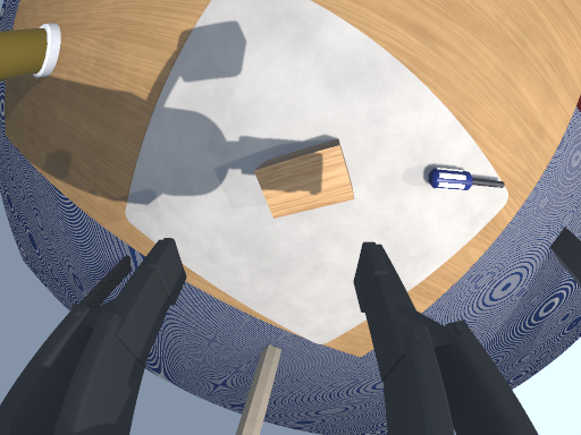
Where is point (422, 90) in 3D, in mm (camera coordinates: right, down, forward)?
(107, -103, 155)

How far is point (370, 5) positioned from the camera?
0.130 meters

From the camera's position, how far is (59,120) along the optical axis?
0.739ft

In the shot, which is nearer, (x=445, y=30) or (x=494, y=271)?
(x=445, y=30)

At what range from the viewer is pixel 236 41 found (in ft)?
0.527

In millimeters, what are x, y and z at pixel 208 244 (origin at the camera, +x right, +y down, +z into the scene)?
(-96, 31, 269)

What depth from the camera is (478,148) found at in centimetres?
16.4

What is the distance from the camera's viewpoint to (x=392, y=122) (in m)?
0.174

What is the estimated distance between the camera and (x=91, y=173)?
0.258 meters

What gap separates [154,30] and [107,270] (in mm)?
2267

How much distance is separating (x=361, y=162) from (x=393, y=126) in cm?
4.2

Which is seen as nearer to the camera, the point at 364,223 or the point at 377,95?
the point at 377,95

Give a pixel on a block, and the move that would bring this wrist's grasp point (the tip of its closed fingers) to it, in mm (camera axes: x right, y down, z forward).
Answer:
(305, 179), offset (22, -48, 83)

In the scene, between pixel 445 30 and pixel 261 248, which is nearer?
pixel 445 30

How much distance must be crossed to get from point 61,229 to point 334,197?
274.6 cm

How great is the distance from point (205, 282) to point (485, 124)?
37.2cm

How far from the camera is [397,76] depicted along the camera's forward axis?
15.4 cm

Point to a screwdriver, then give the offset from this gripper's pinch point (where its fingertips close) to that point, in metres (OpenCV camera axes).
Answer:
(457, 180), offset (0.151, -0.050, 0.070)

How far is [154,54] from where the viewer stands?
17.4 centimetres
